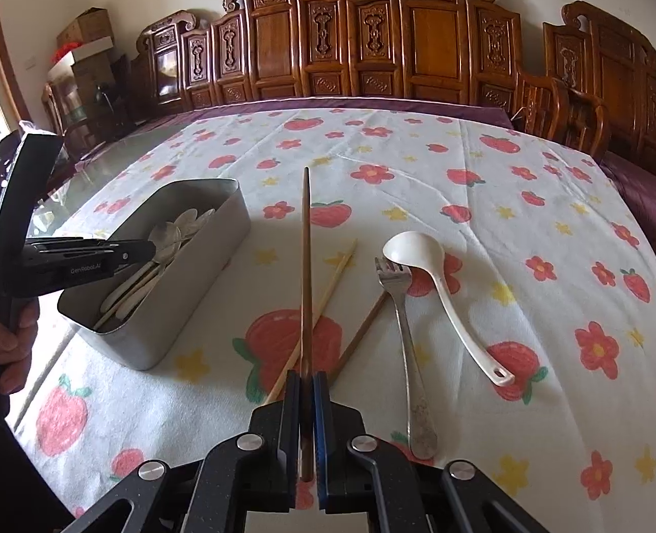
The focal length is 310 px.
Quick sanity check: the point at (74,126) more than 700 millimetres out from the camera? True or false?

true

Quick sanity check: the point at (456,446) more than 110 millimetres out from the camera? True or false?

true

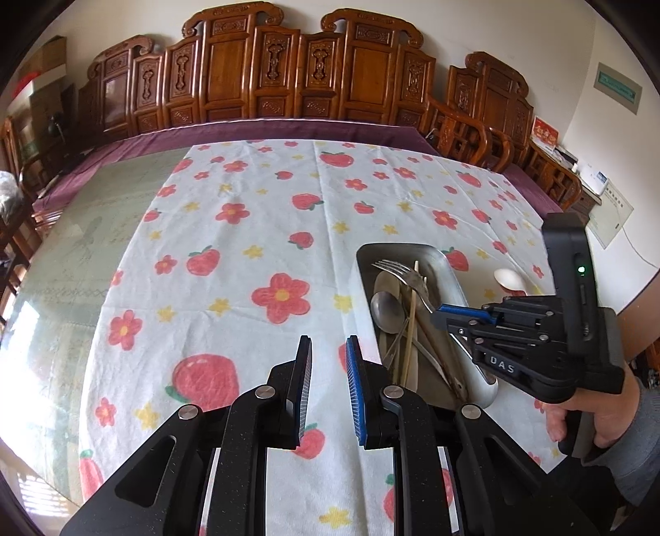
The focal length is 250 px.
Quick sanity check: the point at (335,359) more than 600 millimetres out from the camera? True or false?

false

Quick sanity check: the point at (396,256) more than 100 millimetres out from the camera? True or false?

true

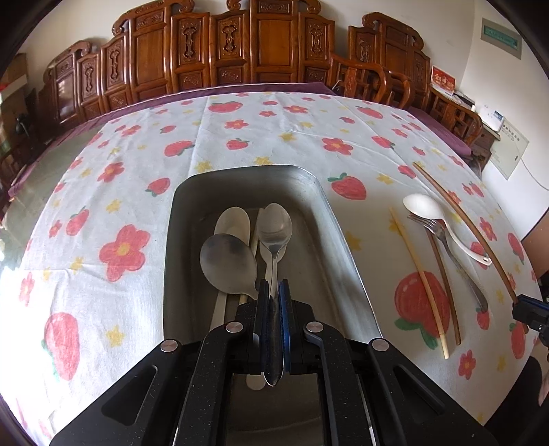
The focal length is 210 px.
Quick sanity check: the point at (144,154) more than 500 millimetres out from the camera? True or false?

false

Quick sanity check: the point at (222,139) more than 140 millimetres out from the camera? True or false?

true

